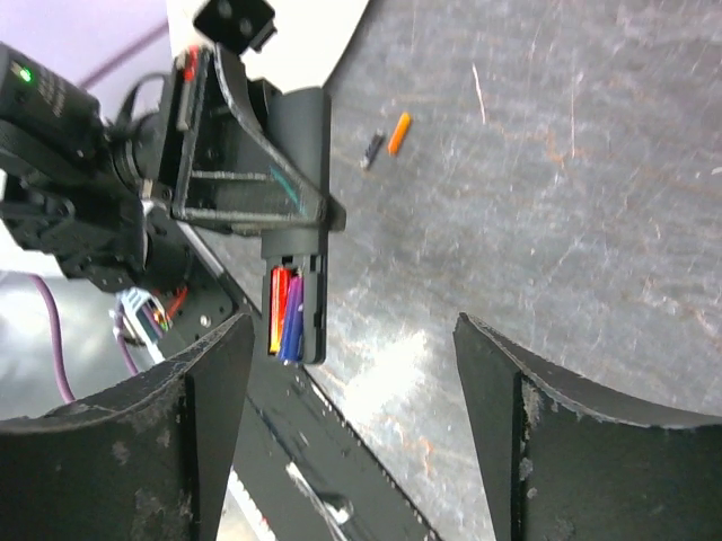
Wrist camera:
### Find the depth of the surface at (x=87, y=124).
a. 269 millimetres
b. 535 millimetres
a

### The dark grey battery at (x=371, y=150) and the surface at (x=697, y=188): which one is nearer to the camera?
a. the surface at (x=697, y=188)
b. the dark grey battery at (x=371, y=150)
a

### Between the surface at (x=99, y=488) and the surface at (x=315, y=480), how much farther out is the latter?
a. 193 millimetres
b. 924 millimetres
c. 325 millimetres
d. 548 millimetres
c

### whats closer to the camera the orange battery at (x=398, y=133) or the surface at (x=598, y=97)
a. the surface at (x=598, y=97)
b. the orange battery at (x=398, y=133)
a

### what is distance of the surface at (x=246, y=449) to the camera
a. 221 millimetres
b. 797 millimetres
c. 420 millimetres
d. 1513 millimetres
c

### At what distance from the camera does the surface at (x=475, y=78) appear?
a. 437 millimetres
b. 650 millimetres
a

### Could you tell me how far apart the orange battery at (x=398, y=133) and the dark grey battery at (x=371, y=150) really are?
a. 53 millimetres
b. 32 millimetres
b

